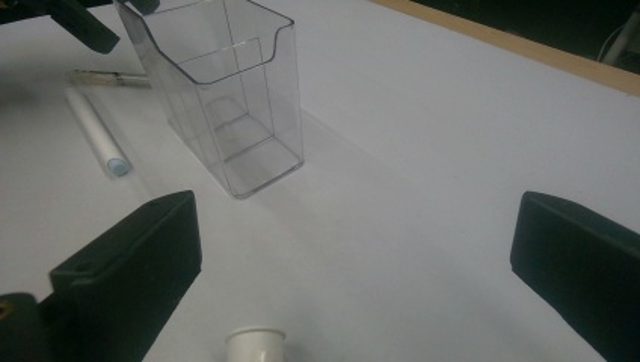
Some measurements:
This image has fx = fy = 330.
Query: Please tell me the depth of the point at [266, 189] as seen from the camera.
Options: 9.0 inches | 40.8 inches | 19.2 inches | 4.2 inches
Result: 9.0 inches
Query: Depth of the point at [372, 20] minus depth of the point at [436, 134]?
Options: 4.3 inches | 6.9 inches
Result: 6.9 inches
Query: Determine whether the point at [580, 237] is positioned farther from the camera than the point at [123, 73].
Options: No | Yes
Result: No
Query: Along the viewing direction, how far away is the point at [408, 201]?
Options: 0.8 inches | 8.6 inches | 1.8 inches | 4.0 inches
Result: 8.6 inches
Query: How far apart are the point at [606, 52] and the point at [580, 237] in real space, point to point?
Options: 21.0 inches | 38.5 inches | 70.8 inches
Result: 70.8 inches
Query: does the point at [606, 52] exceed 40 inches in distance from the camera
Options: No | Yes
Result: Yes
Query: how far is the point at [408, 201] from the point at [436, 134] in real life
Options: 3.2 inches | 2.2 inches | 6.5 inches | 4.5 inches
Result: 3.2 inches
